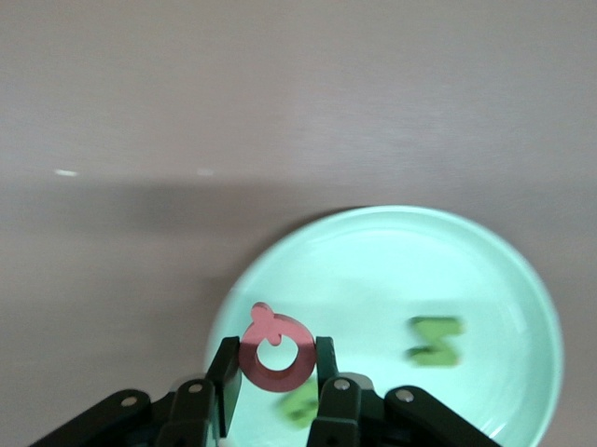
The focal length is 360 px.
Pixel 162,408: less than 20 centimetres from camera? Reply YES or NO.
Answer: YES.
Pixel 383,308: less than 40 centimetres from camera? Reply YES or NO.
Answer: YES.
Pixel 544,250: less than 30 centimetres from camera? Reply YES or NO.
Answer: YES.
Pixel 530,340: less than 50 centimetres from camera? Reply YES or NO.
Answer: YES.
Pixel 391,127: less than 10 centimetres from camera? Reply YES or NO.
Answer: NO.
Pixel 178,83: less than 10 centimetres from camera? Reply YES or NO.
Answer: NO.
